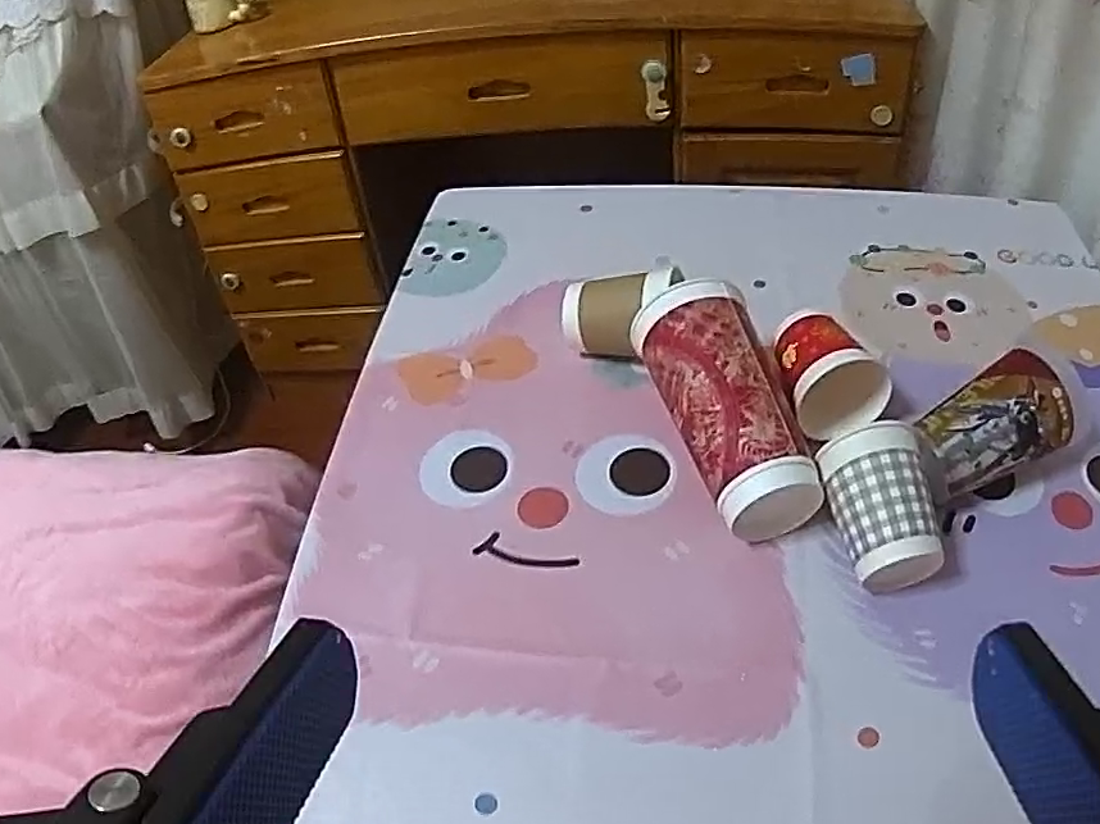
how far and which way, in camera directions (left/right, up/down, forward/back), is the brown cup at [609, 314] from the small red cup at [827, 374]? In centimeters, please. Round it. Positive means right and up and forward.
(-15, +5, +7)
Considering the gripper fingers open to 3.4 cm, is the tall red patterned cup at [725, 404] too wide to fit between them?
Yes.
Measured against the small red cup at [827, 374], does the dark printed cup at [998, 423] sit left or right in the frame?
right
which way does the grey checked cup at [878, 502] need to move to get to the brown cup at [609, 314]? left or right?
left
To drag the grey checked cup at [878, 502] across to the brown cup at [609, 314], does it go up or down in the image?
up
